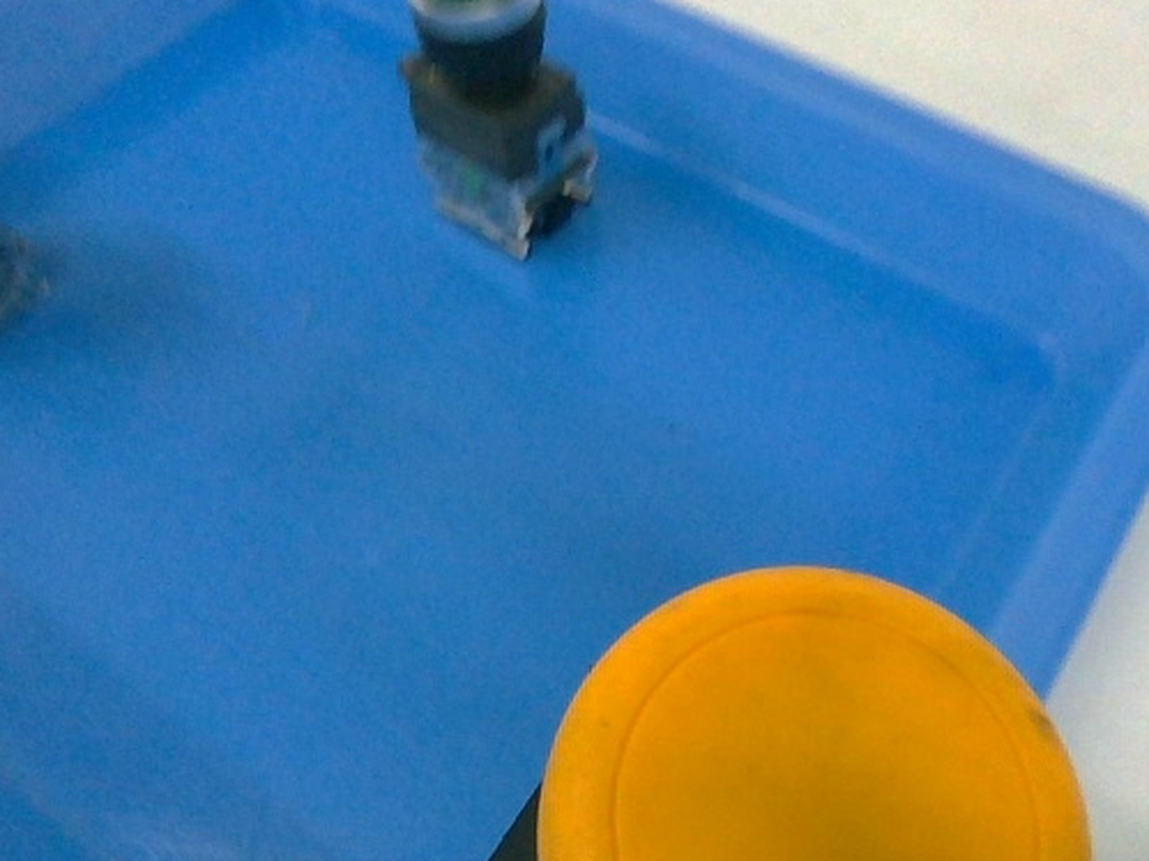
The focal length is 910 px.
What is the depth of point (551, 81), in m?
0.209
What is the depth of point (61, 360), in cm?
22.4
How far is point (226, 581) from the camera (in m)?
0.195
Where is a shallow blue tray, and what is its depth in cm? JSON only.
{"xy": [298, 505], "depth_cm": 20.4}
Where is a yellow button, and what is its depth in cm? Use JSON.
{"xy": [816, 839], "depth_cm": 6.4}
